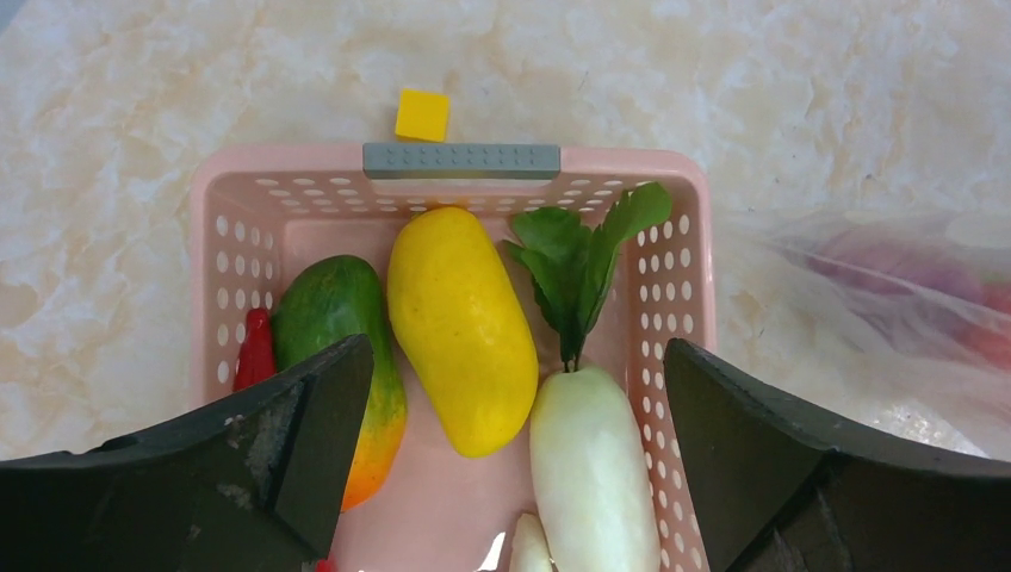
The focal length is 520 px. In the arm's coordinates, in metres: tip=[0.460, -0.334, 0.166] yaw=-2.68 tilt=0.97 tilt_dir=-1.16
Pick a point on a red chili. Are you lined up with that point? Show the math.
Red chili: at (258, 366)
Spot straight below the gripper: (498, 347)
Error right in the picture: about -0.101 m
Error up in the picture: about -0.008 m
Picture right, in the arm's axes = (cos(yaw), sin(yaw)) = (cos(-2.68), sin(-2.68)) = (-0.895, -0.445)
Picture up, in the arm's axes = (-sin(yaw), cos(yaw)) = (0.445, -0.895)
Move = error right * picture right + error up * picture up = -0.101 * (-0.895, -0.445) + (-0.008) * (0.445, -0.895) = (0.087, 0.052) m
Target = tip + move = (0.460, -0.334) + (0.087, 0.052) = (0.547, -0.282) m
Distance to move = sqrt(0.087^2 + 0.052^2) = 0.101 m
Lined up (within 0.02 m)? 0.101 >= 0.02, so no
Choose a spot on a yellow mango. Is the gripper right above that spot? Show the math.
Yellow mango: at (458, 321)
Spot straight below the gripper: (498, 347)
Error right in the picture: about -0.017 m
Error up in the picture: about 0.012 m
Picture right, in the arm's axes = (cos(yaw), sin(yaw)) = (cos(-2.68), sin(-2.68)) = (-0.895, -0.445)
Picture up, in the arm's axes = (-sin(yaw), cos(yaw)) = (0.445, -0.895)
Move = error right * picture right + error up * picture up = -0.017 * (-0.895, -0.445) + 0.012 * (0.445, -0.895) = (0.021, -0.003) m
Target = tip + move = (0.460, -0.334) + (0.021, -0.003) = (0.481, -0.337) m
Distance to move = sqrt(0.021^2 + (-0.003)^2) = 0.021 m
Lined up (within 0.02 m)? 0.021 >= 0.02, so no
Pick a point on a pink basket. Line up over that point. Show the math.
Pink basket: at (289, 205)
Spot straight below the gripper: (498, 347)
Error right in the picture: about -0.100 m
Error up in the picture: about 0.066 m
Picture right, in the arm's axes = (cos(yaw), sin(yaw)) = (cos(-2.68), sin(-2.68)) = (-0.895, -0.445)
Picture up, in the arm's axes = (-sin(yaw), cos(yaw)) = (0.445, -0.895)
Move = error right * picture right + error up * picture up = -0.100 * (-0.895, -0.445) + 0.066 * (0.445, -0.895) = (0.119, -0.015) m
Target = tip + move = (0.460, -0.334) + (0.119, -0.015) = (0.579, -0.349) m
Distance to move = sqrt(0.119^2 + (-0.015)^2) = 0.120 m
Already lined up (within 0.02 m)? 0.120 >= 0.02, so no
